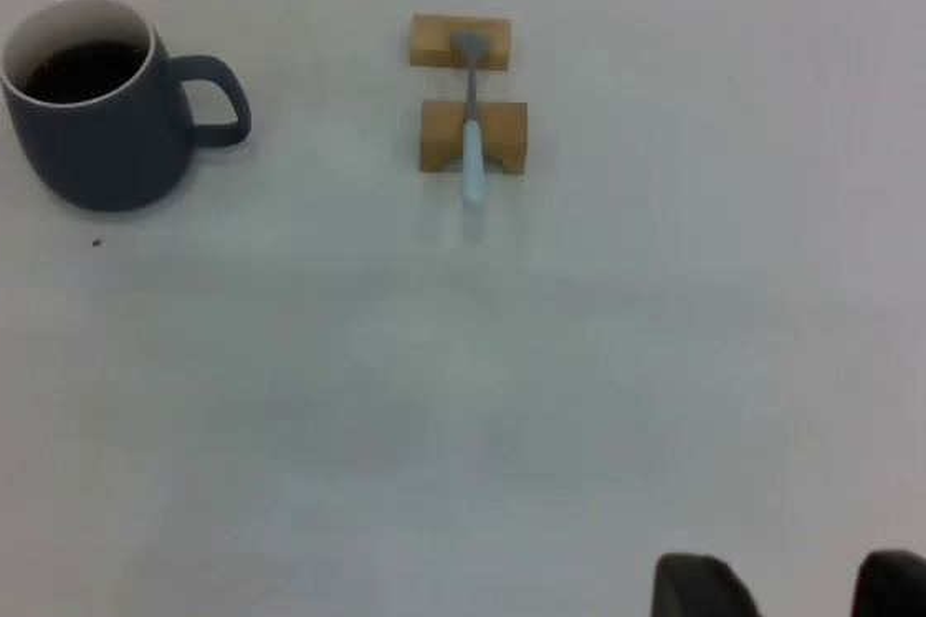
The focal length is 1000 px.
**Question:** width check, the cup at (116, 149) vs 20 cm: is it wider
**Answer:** nope

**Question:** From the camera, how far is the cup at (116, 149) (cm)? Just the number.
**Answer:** 53.1

